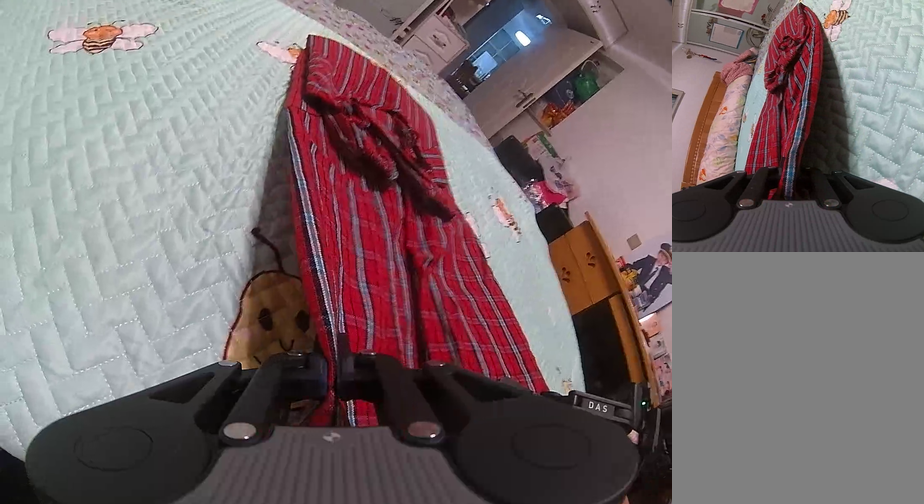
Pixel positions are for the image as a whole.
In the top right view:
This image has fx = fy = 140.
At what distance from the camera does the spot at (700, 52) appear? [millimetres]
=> 1904 millimetres.
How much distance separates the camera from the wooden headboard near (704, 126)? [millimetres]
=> 1432 millimetres.
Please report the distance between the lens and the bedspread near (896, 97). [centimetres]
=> 11.5 centimetres.
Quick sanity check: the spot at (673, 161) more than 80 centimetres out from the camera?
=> Yes.
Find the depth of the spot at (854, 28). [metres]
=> 0.187 metres.
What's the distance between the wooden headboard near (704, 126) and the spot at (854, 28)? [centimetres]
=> 172.4 centimetres.
